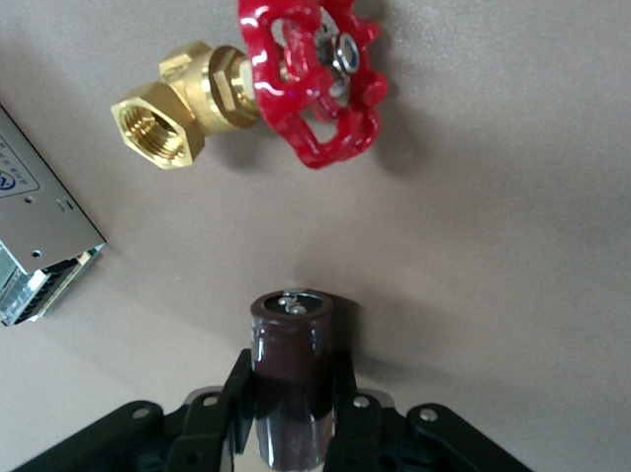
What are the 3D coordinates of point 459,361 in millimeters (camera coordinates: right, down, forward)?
(52, 45, 136)

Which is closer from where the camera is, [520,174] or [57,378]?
[520,174]

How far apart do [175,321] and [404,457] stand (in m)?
0.128

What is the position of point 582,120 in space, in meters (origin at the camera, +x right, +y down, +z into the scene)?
(0.070, -0.030, 0.099)

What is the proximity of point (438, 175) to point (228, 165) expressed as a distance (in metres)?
0.077

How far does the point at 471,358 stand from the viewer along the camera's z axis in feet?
0.440

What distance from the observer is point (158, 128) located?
11.8 cm

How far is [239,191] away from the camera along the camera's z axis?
5.85 inches

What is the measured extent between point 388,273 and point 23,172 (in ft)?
0.565

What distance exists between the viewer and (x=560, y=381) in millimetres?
124

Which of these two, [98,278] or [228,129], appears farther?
[98,278]

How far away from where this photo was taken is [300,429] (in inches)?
5.41

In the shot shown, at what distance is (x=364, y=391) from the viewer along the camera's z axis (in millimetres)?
129

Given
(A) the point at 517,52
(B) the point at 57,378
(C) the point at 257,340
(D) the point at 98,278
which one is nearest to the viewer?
(A) the point at 517,52

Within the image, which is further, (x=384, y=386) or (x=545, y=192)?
(x=384, y=386)

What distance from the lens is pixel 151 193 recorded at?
6.58 inches

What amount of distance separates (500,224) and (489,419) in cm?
7.6

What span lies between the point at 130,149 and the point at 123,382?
5.74 inches

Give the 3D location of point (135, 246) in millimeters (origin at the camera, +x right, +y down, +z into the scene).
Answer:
(-86, 5, 183)

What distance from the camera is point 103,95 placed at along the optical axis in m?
0.159

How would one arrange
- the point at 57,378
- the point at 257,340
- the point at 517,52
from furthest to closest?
the point at 57,378
the point at 257,340
the point at 517,52

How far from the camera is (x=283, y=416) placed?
0.136m

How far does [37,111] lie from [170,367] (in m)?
0.142
